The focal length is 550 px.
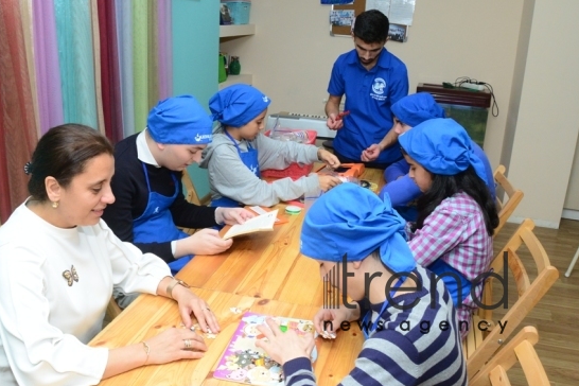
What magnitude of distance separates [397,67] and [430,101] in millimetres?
471

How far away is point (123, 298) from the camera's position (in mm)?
1862

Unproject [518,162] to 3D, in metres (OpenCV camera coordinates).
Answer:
(1.83, -0.24, 4.49)

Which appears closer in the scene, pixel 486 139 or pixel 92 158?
pixel 92 158

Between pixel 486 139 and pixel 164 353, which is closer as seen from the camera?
pixel 164 353

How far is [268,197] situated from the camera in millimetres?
2336

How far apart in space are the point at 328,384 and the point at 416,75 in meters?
4.13

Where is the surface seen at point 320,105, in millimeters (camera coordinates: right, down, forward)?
(294, -825, 5212)

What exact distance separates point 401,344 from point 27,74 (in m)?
1.89

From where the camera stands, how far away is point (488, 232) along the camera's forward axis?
1.82m

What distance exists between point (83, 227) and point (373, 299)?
82 cm

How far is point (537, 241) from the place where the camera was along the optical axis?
1799mm

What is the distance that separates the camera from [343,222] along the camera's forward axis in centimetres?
116

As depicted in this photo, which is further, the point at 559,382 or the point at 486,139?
the point at 486,139

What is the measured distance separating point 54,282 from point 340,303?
73 centimetres

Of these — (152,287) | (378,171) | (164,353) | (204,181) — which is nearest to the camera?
(164,353)

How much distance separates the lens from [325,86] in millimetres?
5126

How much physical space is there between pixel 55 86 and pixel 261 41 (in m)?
3.00

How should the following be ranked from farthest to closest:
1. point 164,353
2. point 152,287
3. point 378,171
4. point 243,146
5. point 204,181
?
point 204,181, point 378,171, point 243,146, point 152,287, point 164,353

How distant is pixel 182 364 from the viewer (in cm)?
126

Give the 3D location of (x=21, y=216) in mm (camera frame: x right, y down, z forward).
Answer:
(-655, 59, 1337)

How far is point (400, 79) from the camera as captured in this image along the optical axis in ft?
9.95

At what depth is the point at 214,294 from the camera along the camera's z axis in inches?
62.3
